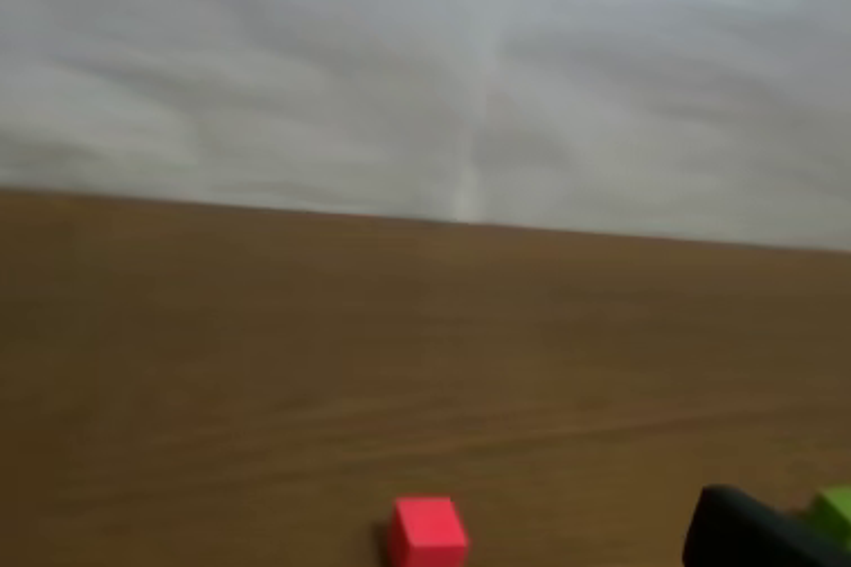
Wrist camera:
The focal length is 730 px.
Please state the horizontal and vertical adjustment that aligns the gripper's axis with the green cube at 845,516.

248 millimeters right, 204 millimeters down

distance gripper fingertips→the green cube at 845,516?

roughly 385 millimeters

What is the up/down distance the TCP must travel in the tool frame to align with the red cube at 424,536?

168 millimeters down

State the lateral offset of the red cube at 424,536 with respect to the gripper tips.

32 millimeters right

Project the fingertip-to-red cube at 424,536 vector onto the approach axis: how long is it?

roughly 156 millimeters

